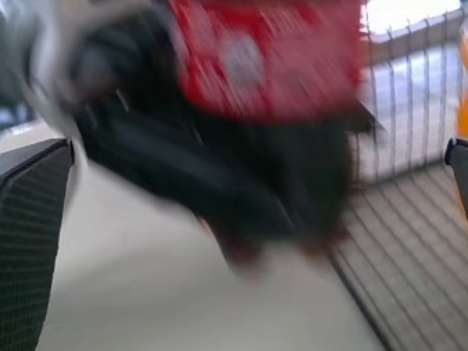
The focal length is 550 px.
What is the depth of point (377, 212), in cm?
37.5
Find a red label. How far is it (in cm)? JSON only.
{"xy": [263, 60], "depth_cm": 14.1}
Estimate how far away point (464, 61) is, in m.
0.301
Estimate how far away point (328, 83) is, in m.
0.142
